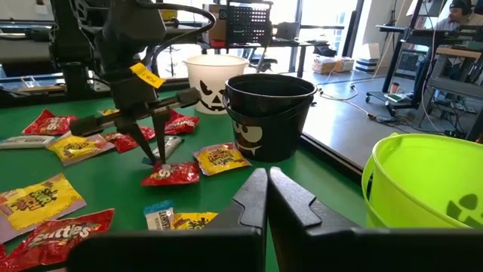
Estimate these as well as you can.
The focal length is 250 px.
### To grab the red squarish packet at (x=42, y=250), should the gripper head right or left in the camera's view?
left

### Measuring sideways from the green bucket at (x=425, y=167), which edge of the frame, left or right, could a ruler reach only in the longest distance?
left

### If the gripper moved sideways into the red squarish packet at (x=42, y=250), which side of the gripper, right or left, would trail behind the contact, as the camera sees it?
right

### Would the horizontal pixel coordinate of the centre be larger than that of the green bucket at (x=425, y=167)?
no

